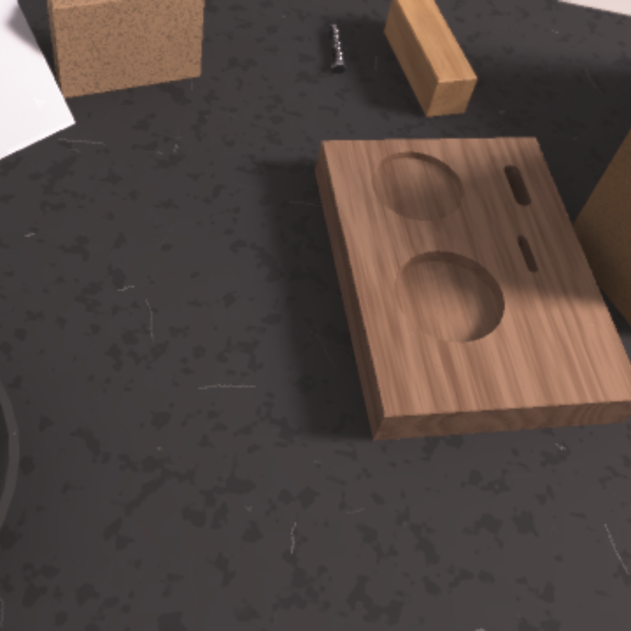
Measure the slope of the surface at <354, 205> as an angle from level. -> around 0 deg
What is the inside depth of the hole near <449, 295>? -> around 0.006 metres
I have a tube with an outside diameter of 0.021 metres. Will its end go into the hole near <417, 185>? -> yes
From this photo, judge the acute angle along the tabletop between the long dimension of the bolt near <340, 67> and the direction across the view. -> around 85 deg
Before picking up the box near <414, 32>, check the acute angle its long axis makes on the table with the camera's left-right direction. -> around 74 deg
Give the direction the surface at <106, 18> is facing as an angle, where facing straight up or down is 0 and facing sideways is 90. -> around 90 deg
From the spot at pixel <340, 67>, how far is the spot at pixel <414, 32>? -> around 0.038 metres
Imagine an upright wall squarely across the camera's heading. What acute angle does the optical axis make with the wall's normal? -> around 54 deg
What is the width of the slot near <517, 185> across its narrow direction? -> around 0.007 metres
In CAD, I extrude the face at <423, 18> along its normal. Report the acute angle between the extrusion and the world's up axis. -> around 0 deg
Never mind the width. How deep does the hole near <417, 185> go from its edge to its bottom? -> around 0.004 metres
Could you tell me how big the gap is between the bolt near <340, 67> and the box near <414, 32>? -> around 0.025 metres
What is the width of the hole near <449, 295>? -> around 0.043 metres
